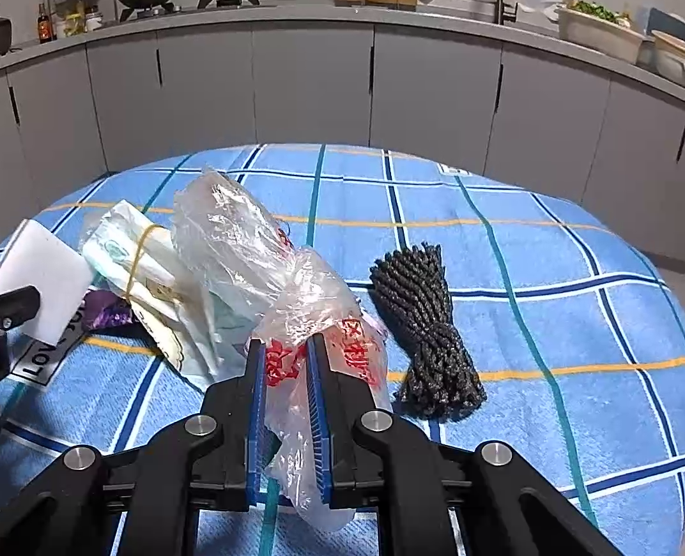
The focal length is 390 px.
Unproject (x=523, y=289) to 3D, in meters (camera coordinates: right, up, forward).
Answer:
(0.140, -0.011, 0.283)

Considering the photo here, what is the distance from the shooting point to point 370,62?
3.816ft

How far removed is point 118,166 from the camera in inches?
63.33

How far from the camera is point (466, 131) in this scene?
1.245 meters

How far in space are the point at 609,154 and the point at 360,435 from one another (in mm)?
1535

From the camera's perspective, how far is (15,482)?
4.96 inches

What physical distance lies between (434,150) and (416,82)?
0.247m

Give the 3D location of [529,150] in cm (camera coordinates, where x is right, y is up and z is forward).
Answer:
(67.3, 42.6, 123.1)

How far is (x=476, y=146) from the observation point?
126.9cm

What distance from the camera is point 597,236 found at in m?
0.314

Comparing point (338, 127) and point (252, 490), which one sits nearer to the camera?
point (252, 490)

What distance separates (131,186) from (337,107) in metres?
1.066

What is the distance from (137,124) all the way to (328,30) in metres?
0.932

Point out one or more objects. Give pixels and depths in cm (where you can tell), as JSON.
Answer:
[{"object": "clear plastic bag", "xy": [248, 265]}, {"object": "purple wrapper", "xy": [107, 311], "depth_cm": 21.8}]

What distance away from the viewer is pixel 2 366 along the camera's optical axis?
10.5 cm

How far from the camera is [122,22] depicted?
50.72 inches

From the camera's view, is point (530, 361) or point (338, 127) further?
point (338, 127)

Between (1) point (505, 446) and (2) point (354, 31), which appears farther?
(2) point (354, 31)
